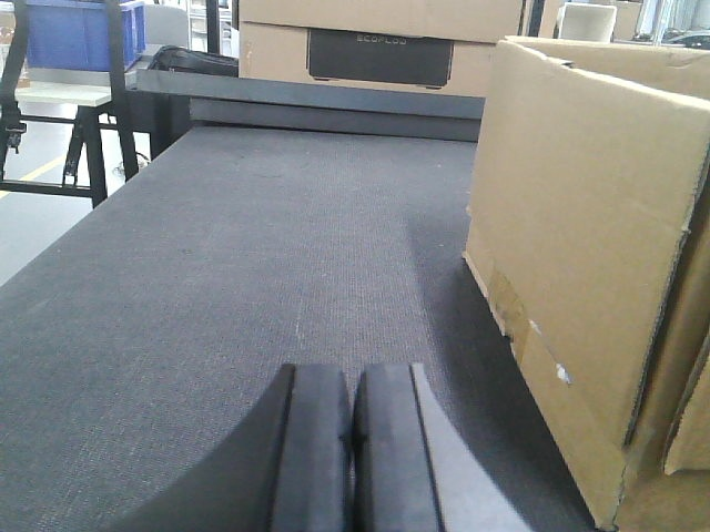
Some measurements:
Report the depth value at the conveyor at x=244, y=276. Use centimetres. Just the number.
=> 48.3
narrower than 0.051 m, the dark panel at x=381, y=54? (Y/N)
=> N
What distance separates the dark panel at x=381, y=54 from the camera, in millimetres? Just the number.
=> 992
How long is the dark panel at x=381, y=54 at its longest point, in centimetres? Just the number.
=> 25.9
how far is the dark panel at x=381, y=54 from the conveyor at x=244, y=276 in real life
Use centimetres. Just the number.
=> 64.7
